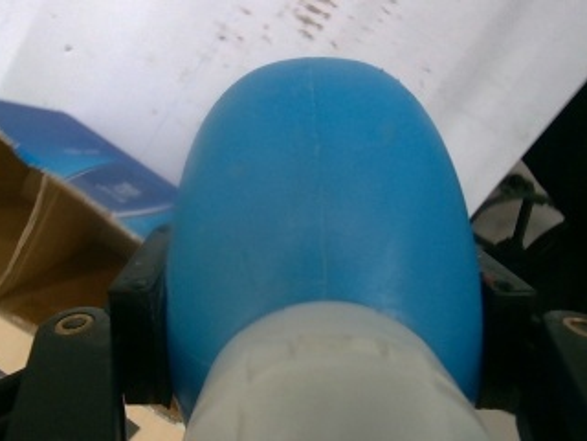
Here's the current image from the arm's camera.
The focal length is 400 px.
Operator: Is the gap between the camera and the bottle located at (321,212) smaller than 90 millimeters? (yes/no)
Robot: yes
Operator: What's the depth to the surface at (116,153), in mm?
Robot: 352 millimeters
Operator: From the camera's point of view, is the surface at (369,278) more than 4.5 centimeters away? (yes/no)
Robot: yes
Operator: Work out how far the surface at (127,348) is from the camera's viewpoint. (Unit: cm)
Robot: 7.4 centimeters
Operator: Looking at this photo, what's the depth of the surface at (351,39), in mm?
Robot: 374 millimeters
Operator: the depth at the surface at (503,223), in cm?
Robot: 107.3 centimeters
